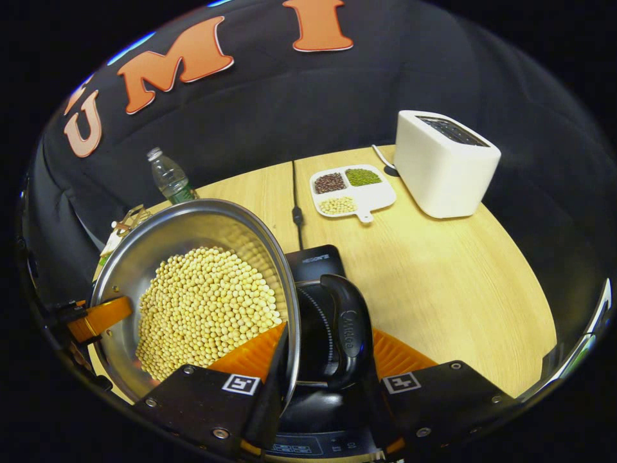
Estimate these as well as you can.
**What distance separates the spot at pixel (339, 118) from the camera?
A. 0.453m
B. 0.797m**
A. 0.453m

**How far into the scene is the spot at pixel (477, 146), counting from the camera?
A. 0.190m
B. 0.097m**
A. 0.190m

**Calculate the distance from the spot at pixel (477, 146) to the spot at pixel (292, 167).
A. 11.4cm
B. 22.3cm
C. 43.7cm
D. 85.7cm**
C. 43.7cm

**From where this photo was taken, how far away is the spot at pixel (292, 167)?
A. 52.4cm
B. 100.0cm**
A. 52.4cm

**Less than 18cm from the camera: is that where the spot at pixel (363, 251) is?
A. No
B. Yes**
A. No

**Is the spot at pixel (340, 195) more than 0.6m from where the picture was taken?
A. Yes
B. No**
B. No

